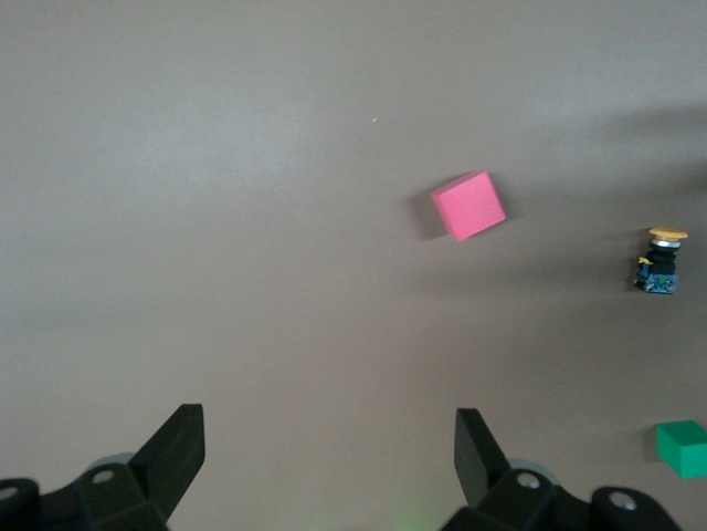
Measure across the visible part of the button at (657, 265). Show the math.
Physical size ≈ 7.9 cm
Endpoints: (652, 292), (666, 229)
Apparent size = √((666 - 652)² + (292 - 229)²) = 65 px
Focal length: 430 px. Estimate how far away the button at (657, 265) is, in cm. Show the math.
Distance = focal length × physical size / apparent size = 430 × 7.9 / 65 = 52.3 cm
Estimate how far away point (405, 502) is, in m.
0.650
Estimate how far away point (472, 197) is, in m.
0.483
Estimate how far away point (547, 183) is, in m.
0.533
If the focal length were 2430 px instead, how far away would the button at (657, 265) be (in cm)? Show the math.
Distance = focal length × physical size / apparent size = 2430 × 7.9 / 65 = 295.3 cm
